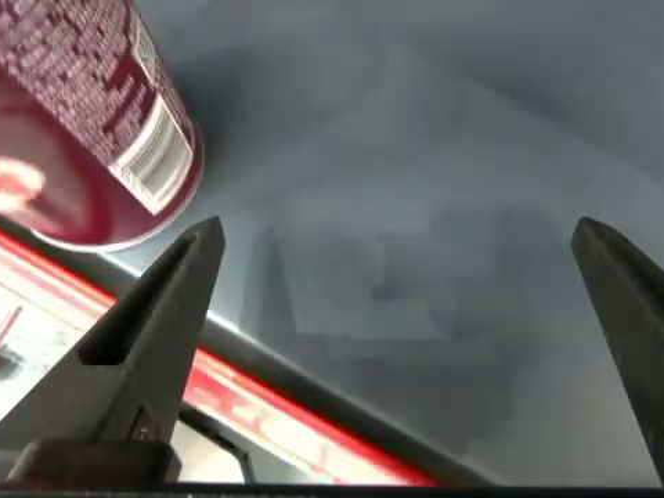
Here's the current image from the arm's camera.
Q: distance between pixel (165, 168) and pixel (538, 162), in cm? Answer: 14.0 centimeters.
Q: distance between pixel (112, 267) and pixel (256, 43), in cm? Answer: 10.4 centimeters.
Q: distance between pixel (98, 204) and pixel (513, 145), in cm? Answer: 15.1 centimeters.
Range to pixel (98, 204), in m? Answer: 0.129 meters.
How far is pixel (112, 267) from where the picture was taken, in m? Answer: 0.161 meters.
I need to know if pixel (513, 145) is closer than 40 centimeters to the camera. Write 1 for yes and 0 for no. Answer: 1
